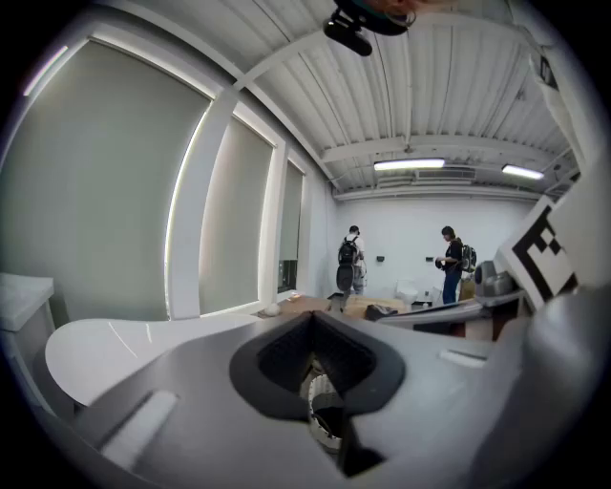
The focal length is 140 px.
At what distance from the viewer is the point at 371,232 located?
3.258 meters

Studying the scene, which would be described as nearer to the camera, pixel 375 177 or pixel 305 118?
pixel 305 118

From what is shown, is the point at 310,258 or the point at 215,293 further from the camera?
the point at 310,258

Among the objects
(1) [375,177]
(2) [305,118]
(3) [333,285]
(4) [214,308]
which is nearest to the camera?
(4) [214,308]

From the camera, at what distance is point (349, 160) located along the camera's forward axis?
8.070 ft

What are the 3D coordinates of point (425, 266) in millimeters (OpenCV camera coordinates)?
(2509, 513, 2597)

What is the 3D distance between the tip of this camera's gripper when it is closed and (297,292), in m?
2.301

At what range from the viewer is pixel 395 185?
2743 millimetres

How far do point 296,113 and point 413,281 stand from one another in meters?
3.627

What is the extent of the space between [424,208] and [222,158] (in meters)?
3.783

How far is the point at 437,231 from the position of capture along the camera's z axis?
251.9 cm

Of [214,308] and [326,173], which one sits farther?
[326,173]

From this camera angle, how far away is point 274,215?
5.396ft

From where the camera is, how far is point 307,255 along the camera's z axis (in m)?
2.336

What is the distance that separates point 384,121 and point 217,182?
2201 mm

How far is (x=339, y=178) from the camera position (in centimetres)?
284.3

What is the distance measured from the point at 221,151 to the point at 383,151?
83.97 inches

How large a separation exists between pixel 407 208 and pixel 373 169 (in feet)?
3.973

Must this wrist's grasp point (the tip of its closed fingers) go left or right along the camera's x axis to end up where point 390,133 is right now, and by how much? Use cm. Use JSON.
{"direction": "right", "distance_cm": 118.6}

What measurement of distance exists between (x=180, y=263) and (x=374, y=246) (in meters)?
3.411

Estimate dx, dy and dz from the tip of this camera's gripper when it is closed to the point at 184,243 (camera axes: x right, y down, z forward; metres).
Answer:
(-0.885, -0.055, 0.711)

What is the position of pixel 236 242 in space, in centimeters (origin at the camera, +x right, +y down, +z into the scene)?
(-75.4, -1.3, 138.1)

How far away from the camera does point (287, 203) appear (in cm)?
214.2

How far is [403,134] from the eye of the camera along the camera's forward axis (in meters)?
1.588

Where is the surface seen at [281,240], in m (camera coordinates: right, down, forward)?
(-0.407, -0.045, 2.029)

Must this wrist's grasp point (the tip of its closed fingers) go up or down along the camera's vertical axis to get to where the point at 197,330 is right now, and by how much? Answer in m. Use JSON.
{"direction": "down", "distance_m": 0.524}

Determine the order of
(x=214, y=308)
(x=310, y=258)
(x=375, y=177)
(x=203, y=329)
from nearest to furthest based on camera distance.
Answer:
1. (x=203, y=329)
2. (x=214, y=308)
3. (x=310, y=258)
4. (x=375, y=177)
